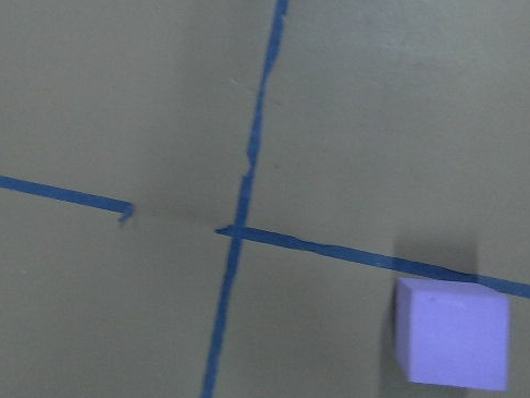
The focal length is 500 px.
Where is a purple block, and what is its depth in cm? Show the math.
Location: (453, 324)
Edges: (448, 384), (455, 282)
Size in the image = √((455 - 448)² + (384 - 282)²) = 102 px
Real size ≈ 6.8 cm
Distance from the camera = focal length · real size / size in the image = 500 · 6.8 / 102 = 33.3 cm
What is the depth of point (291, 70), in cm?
40.4
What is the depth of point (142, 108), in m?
0.418
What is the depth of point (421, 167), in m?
0.390
